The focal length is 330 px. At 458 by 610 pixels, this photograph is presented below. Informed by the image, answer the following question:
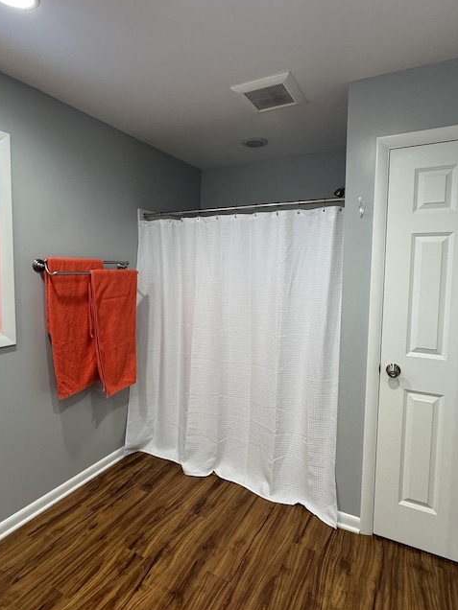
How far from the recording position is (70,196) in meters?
2.01

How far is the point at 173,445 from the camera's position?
2.51 meters

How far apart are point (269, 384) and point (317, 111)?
5.58 ft

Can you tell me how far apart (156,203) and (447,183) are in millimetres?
1990

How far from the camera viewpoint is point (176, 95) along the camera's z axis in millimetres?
1799

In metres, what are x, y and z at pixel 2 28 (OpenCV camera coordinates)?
(-0.90, -1.11, 1.31)

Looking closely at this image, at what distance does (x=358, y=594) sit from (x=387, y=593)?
0.13 metres

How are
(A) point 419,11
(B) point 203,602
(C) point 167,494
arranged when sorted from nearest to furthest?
(A) point 419,11
(B) point 203,602
(C) point 167,494

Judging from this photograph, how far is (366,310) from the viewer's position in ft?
5.55

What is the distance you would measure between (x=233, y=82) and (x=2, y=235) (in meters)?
1.40

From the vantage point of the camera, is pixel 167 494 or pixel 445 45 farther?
pixel 167 494

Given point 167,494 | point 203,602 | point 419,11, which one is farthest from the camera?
point 167,494

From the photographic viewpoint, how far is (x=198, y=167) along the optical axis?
315cm

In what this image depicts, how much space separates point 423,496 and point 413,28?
2088 mm

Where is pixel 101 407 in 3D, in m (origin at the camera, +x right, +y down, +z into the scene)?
(-0.87, 0.70, 2.34)

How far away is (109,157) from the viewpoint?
224 centimetres

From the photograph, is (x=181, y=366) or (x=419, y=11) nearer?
(x=419, y=11)

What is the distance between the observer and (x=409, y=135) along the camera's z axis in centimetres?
151

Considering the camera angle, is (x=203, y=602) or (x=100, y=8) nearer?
(x=100, y=8)

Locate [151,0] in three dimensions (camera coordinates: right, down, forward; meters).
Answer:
(-0.28, -1.09, 1.15)

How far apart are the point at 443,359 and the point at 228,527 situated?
4.70 ft

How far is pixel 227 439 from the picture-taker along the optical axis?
2294mm

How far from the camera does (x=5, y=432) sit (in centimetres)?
178
